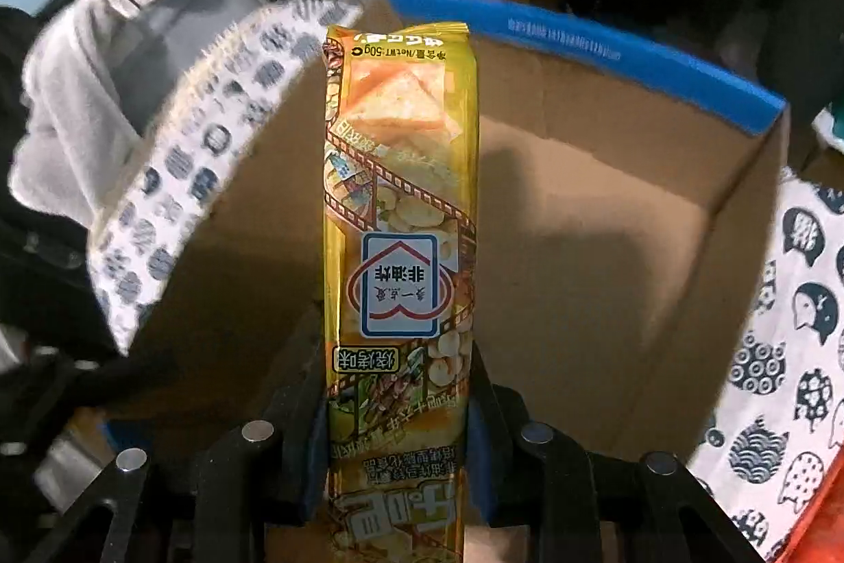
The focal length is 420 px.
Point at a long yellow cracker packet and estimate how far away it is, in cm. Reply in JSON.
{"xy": [400, 158], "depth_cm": 9.6}
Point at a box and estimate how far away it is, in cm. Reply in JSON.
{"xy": [629, 164], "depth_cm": 23.2}
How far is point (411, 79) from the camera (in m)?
0.10
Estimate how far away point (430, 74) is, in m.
0.10
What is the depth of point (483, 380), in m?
0.10
